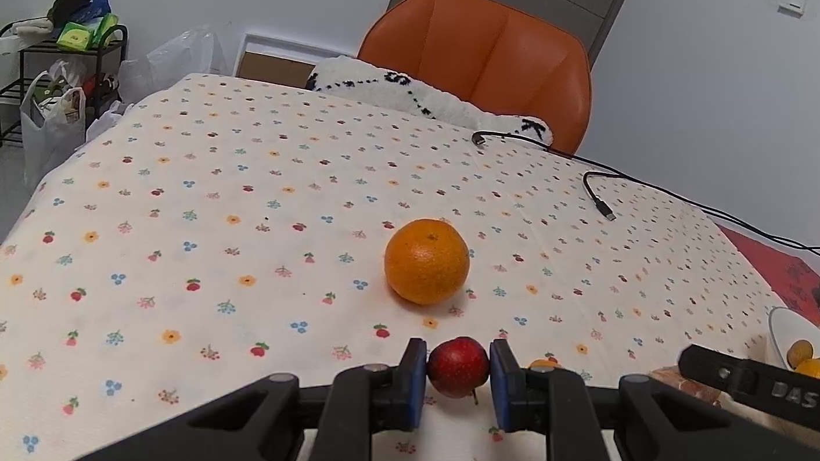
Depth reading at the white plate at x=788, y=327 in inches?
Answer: 12.4 inches
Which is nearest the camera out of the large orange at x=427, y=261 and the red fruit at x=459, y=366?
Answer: the red fruit
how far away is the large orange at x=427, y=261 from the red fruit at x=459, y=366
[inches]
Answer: 2.7 inches
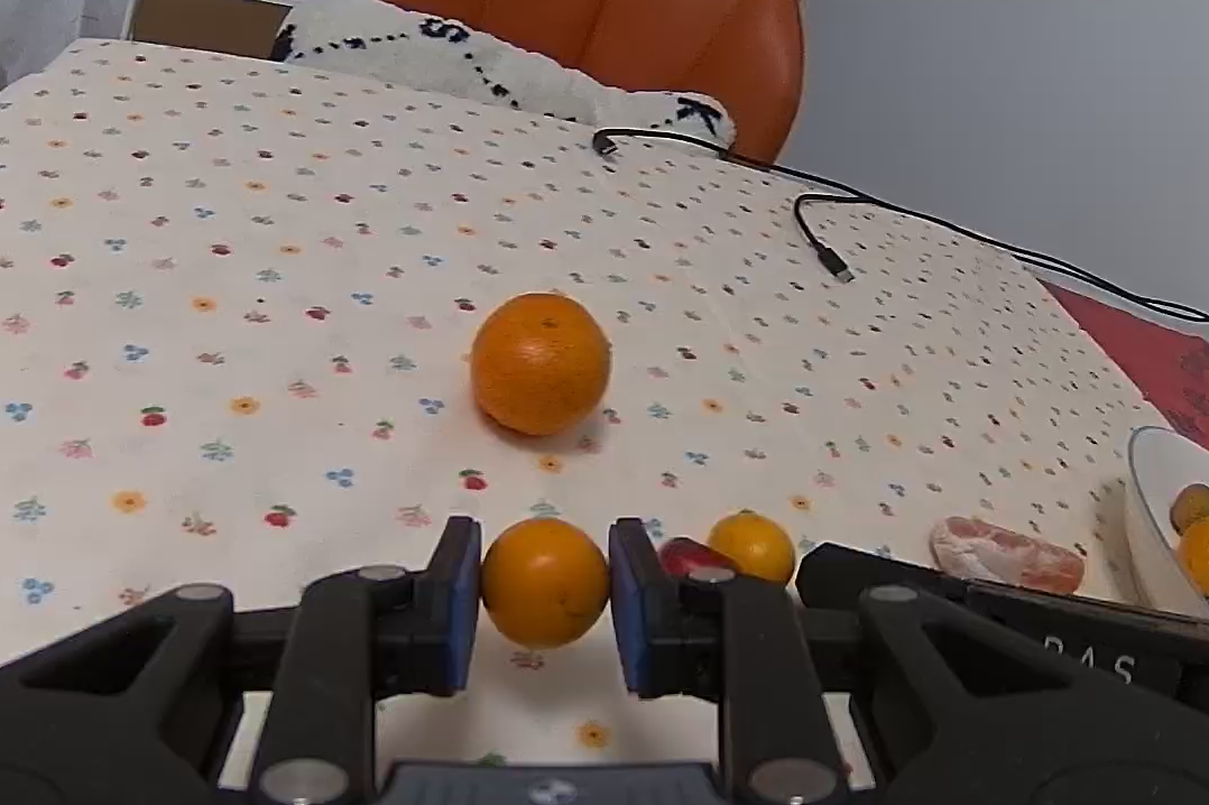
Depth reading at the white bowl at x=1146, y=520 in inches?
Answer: 10.6 inches
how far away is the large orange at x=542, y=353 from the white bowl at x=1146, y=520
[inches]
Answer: 10.1 inches
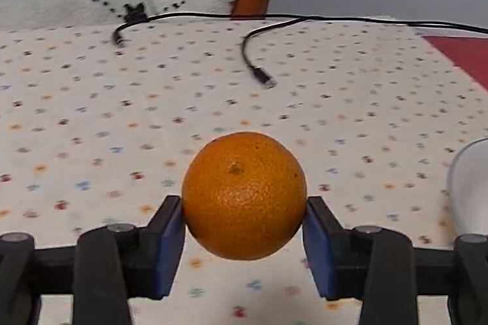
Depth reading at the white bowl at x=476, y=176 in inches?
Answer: 13.1 inches
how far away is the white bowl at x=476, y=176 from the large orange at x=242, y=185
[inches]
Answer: 10.3 inches
